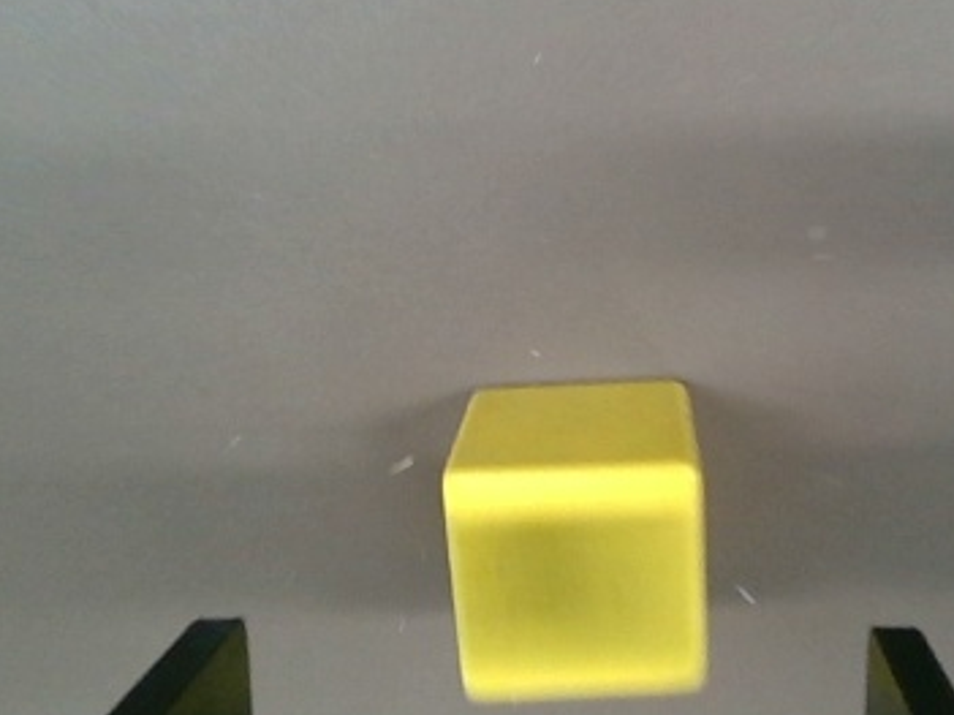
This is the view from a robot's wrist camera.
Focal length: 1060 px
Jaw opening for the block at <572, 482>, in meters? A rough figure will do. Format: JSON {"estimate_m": 0.05}
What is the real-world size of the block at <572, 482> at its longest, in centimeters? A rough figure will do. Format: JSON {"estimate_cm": 7}
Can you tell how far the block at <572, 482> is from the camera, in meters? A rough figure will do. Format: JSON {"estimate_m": 0.20}
